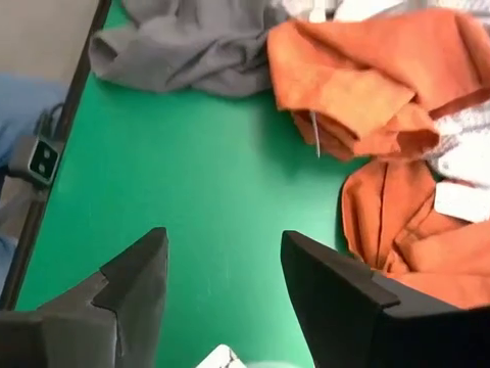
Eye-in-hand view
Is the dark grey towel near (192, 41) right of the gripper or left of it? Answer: left
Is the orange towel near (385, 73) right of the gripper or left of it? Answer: right
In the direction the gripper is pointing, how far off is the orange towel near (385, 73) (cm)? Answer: 24.3
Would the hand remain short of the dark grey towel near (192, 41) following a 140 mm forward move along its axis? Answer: yes
